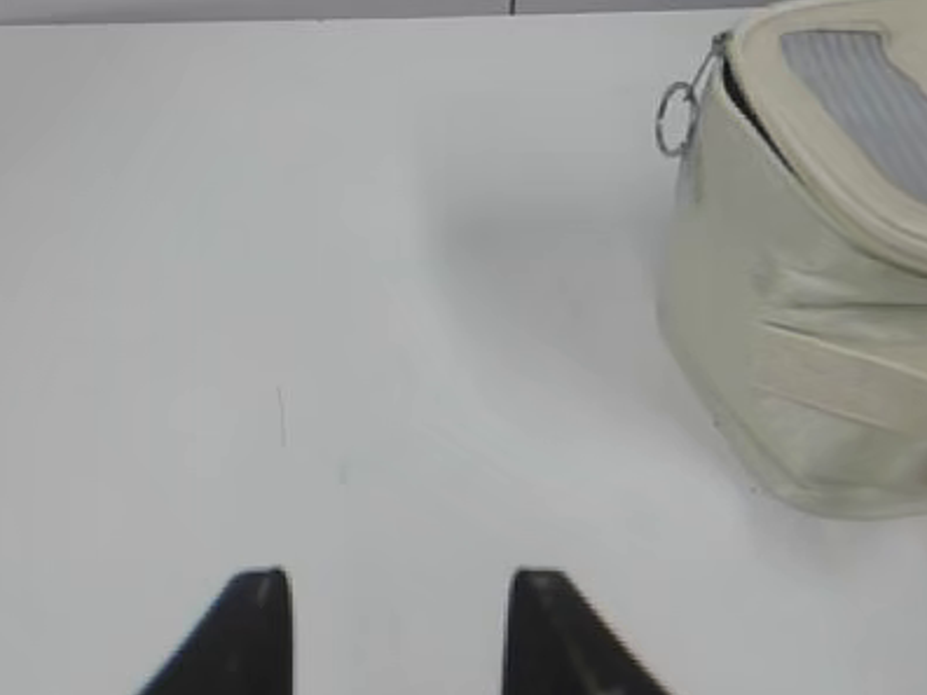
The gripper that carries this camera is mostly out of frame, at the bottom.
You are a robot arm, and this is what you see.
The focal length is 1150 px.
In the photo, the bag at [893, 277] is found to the right of the gripper.
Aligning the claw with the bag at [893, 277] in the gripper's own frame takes 0.164 m to the right and 0.041 m down.
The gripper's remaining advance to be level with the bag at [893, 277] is 0.258 m.
